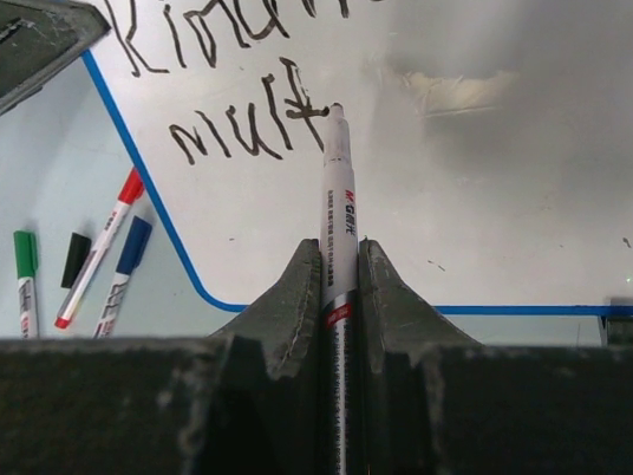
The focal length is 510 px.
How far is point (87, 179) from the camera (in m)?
0.407
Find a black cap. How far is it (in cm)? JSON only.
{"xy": [78, 249], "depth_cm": 37.8}
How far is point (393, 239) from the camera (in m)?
0.239
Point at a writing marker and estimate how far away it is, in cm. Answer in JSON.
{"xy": [130, 192], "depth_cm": 37.9}
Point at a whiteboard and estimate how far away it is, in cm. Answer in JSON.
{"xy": [572, 58], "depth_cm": 17.6}
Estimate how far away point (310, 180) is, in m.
0.235
